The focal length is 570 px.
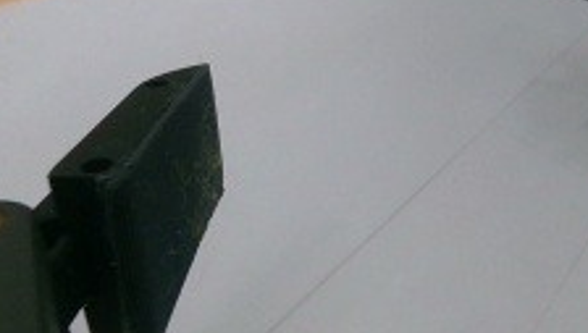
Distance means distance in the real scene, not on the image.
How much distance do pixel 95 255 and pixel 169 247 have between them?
0.49 inches

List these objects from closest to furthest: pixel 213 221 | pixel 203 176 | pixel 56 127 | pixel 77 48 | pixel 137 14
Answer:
pixel 203 176 < pixel 213 221 < pixel 56 127 < pixel 77 48 < pixel 137 14

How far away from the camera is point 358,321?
10.26 inches

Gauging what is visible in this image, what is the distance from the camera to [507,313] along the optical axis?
0.27m

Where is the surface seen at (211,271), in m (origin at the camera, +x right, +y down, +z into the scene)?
(-0.037, 0.049, 0.275)

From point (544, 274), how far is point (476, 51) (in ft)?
0.69

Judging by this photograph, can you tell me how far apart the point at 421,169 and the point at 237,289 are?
132mm

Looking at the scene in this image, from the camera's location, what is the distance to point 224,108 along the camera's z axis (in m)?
0.36

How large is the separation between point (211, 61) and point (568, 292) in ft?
0.86

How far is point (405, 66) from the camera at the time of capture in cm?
40.8

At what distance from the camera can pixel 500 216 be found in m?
0.31

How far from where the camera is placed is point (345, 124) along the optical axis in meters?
0.36

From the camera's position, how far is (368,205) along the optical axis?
0.31 metres

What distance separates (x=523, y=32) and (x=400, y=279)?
0.949 feet

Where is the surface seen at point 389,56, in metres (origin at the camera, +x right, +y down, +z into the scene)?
(0.072, -0.082, 0.415)

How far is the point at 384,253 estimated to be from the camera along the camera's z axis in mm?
289

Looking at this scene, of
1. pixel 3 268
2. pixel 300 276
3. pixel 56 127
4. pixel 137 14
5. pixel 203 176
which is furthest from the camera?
pixel 137 14

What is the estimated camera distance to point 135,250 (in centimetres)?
8.1

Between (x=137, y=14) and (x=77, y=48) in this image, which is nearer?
(x=77, y=48)

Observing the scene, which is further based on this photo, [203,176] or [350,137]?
[350,137]

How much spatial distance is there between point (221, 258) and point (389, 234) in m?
0.09

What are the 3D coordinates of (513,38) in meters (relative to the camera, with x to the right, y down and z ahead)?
(0.185, -0.109, 0.456)
